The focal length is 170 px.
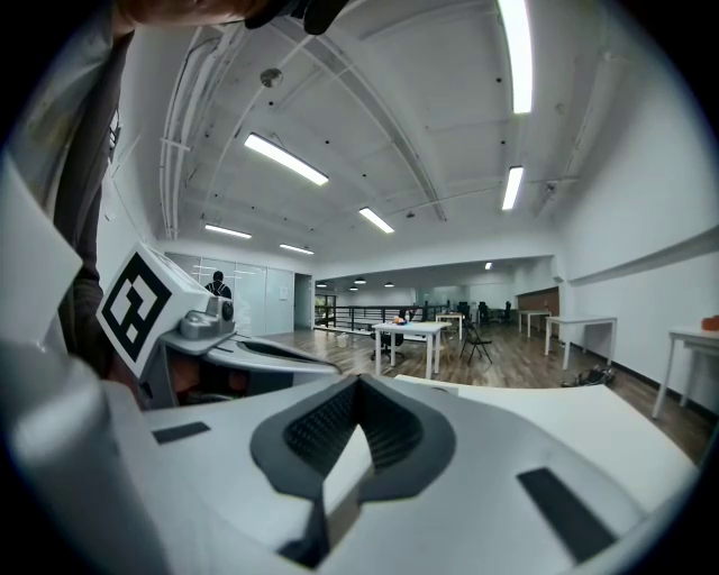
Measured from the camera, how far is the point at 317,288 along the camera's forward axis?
6.477 m

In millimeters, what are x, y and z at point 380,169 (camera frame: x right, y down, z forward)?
(362, -2309, 2770)

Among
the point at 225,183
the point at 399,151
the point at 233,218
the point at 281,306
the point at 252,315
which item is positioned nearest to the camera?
the point at 399,151

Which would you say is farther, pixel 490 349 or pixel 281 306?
pixel 281 306

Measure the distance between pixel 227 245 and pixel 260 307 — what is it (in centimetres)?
221.1

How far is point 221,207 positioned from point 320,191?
8.955 feet

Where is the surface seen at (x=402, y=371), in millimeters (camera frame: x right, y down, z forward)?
(632, 1200, 2398)

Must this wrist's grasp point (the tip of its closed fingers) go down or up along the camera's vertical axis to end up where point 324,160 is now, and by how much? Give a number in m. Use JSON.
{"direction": "up", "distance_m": 2.390}

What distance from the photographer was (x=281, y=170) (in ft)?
8.764

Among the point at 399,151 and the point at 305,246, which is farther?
the point at 305,246

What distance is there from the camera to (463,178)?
262.9 cm

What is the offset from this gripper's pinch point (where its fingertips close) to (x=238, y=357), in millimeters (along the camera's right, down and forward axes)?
(-76, -8, -10)

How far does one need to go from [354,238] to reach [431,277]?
3.078 m

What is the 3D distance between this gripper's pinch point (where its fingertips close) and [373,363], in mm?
2995

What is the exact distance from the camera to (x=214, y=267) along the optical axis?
13.197ft

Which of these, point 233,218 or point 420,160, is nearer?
point 420,160

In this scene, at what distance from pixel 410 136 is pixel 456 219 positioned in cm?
282.5

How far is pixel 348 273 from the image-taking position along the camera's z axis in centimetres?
583.6

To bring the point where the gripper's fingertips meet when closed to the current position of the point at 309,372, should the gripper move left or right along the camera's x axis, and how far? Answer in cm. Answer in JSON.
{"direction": "left", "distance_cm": 3.0}

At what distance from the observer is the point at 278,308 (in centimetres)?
549.3

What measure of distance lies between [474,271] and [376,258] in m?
3.468

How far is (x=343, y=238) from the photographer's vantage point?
6.016 meters

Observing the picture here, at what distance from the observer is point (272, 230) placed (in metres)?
5.032

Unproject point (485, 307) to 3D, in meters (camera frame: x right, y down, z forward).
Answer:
(4.433, 0.539, 5.235)

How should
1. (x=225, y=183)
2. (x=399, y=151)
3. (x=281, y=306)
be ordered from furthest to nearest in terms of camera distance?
(x=281, y=306), (x=225, y=183), (x=399, y=151)

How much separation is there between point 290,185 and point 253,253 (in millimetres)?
2919

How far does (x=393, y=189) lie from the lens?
10.943ft
